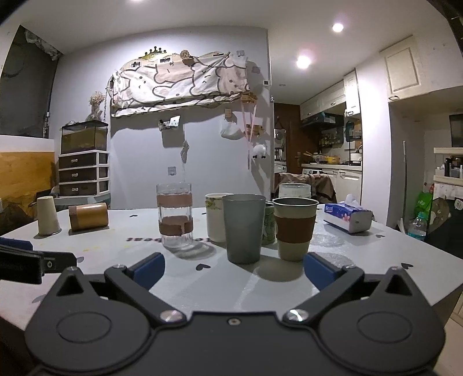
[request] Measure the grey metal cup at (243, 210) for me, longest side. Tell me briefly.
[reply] 5in end to end.
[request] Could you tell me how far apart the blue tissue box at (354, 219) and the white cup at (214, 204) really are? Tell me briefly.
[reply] roughly 14in
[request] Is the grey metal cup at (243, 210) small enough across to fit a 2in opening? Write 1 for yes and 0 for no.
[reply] 0
